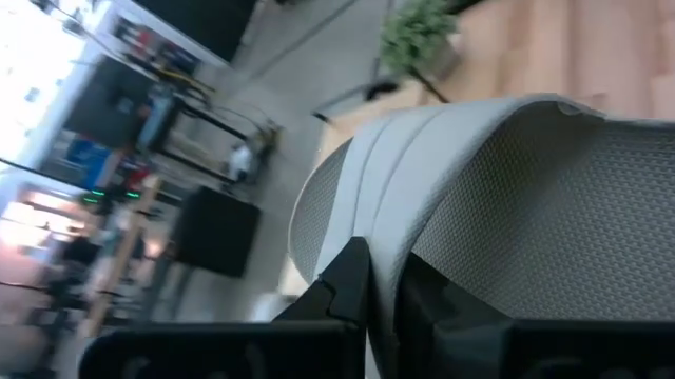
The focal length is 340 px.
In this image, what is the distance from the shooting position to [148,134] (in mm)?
2870

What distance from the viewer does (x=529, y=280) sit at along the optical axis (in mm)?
124

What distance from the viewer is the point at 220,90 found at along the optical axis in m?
5.521

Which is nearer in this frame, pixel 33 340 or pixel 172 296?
pixel 172 296

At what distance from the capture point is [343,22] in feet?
10.790

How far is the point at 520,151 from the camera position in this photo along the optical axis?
0.119 meters

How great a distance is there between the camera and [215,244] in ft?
8.585

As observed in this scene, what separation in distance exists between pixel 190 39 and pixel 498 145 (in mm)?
5697

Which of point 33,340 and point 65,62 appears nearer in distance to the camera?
point 33,340

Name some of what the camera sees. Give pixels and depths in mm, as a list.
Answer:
- held slide (506,211): 128 mm

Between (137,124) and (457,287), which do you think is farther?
(137,124)

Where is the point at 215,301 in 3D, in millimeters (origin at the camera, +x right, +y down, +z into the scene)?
(-1095, 958, 2986)

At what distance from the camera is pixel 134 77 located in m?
2.825

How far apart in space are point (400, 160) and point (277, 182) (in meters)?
2.953

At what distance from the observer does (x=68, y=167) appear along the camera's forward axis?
159.68 inches

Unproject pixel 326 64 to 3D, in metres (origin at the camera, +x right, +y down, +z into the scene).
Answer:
(-0.132, -1.206, 3.208)

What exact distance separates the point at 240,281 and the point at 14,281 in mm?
2854

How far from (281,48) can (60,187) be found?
3135 millimetres
